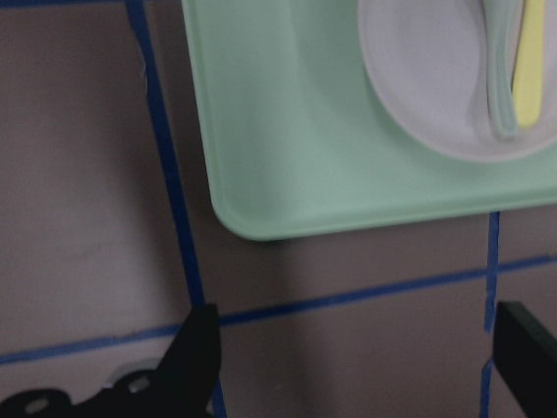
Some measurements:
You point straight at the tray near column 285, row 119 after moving four centimetres left and six centimetres up.
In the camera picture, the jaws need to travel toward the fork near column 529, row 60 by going up.
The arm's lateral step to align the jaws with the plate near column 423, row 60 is five centimetres right.
